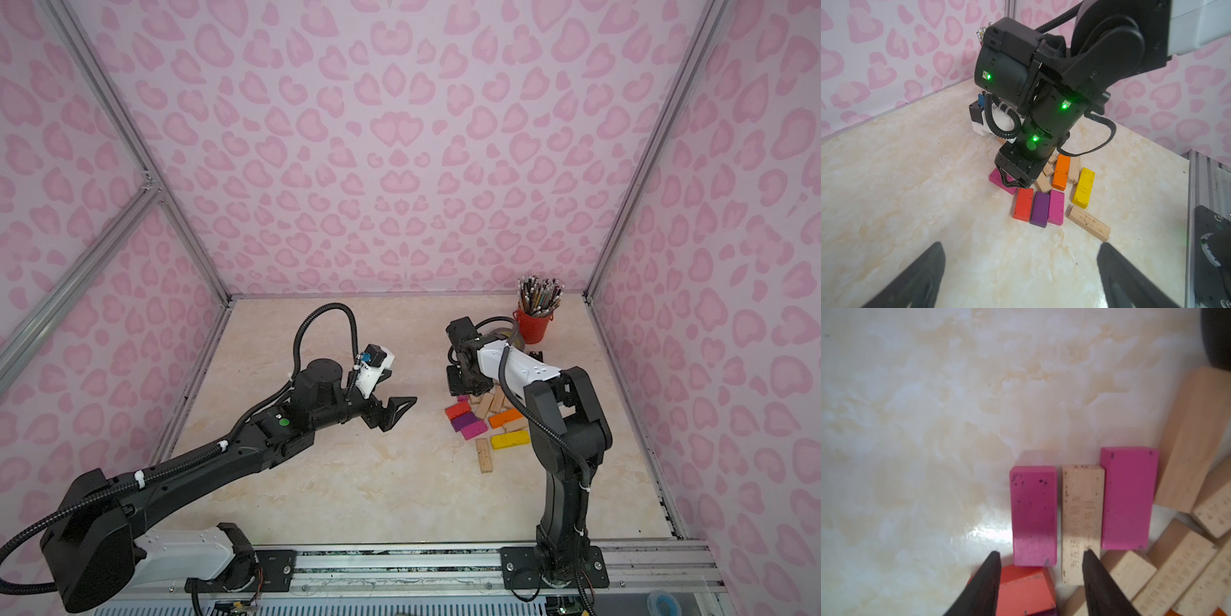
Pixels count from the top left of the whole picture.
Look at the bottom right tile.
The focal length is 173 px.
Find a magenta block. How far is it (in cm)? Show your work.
Location: (1033, 510)
Opposite edges: (1011, 516), (1057, 516)
Span in the image = 1057 - 1011 = 46 px
True span ≈ 2.8 cm
Depth = focal length · true span / span in the image = 173 · 2.8 / 46 = 10.5 cm
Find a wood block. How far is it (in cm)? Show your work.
Location: (1082, 510)
Opposite edges: (1082, 585), (1083, 465)
Span in the image = √((1083 - 1082)² + (585 - 465)²) = 120 px
True span ≈ 7.8 cm
Depth = focal length · true span / span in the image = 173 · 7.8 / 120 = 11.2 cm
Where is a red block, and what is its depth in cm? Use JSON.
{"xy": [1024, 590], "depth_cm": 12.2}
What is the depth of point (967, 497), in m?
0.12
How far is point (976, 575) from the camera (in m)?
0.07
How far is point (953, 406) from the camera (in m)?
0.11
